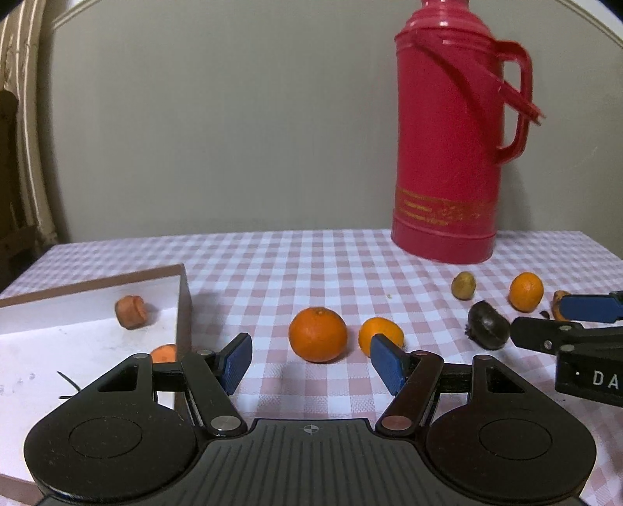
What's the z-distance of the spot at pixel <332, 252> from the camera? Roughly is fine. Around 15 in
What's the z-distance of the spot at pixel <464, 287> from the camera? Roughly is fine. Around 10 in
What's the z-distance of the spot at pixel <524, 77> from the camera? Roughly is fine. Around 8 in
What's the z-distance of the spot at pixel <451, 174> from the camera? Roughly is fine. Around 12 in
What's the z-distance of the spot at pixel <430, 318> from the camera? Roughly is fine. Around 10 in
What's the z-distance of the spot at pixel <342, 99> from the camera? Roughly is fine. Around 15 in
